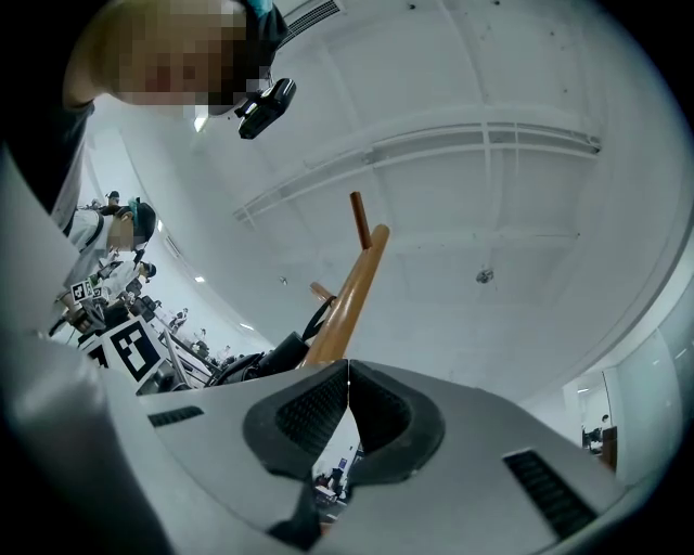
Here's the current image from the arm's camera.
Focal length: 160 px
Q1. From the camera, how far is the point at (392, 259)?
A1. About 2.63 metres.

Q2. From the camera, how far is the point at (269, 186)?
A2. About 2.30 metres.

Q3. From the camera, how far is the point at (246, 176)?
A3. About 2.32 metres.

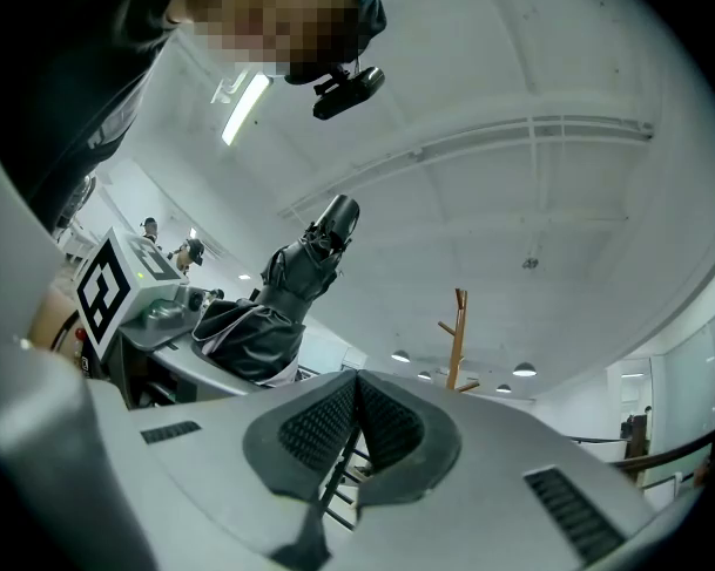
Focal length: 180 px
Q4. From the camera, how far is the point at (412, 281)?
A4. About 3.95 metres.

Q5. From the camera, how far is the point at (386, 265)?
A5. About 3.84 metres.

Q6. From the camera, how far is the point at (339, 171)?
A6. About 2.19 metres.

